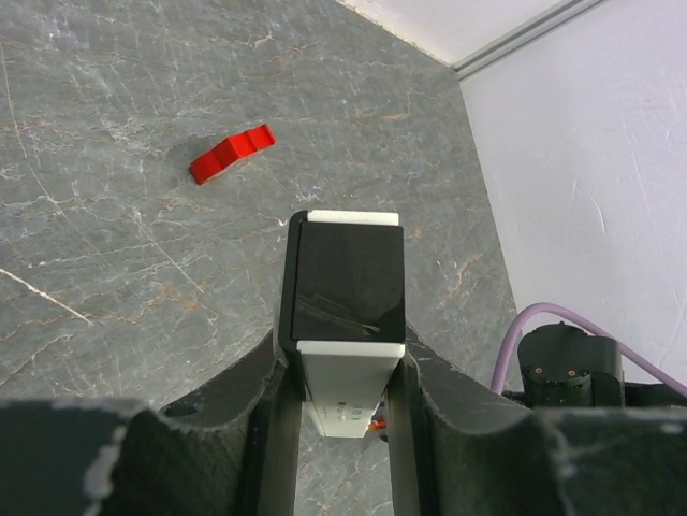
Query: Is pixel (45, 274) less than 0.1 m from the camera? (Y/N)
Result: N
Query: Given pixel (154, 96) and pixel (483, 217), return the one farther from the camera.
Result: pixel (483, 217)
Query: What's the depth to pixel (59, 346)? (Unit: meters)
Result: 0.300
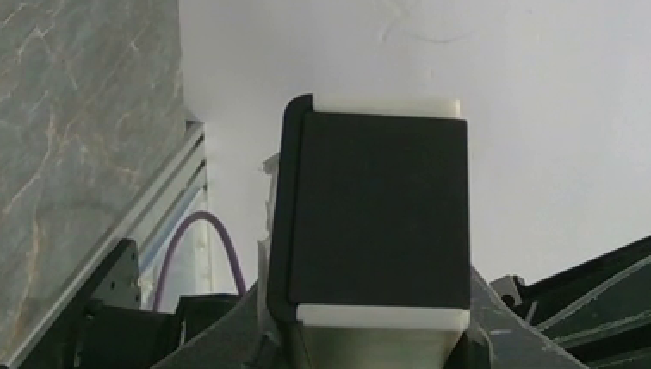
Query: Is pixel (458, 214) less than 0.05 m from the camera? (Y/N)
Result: N
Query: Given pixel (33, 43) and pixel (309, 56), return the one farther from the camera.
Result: pixel (309, 56)
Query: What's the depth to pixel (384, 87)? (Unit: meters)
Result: 0.735
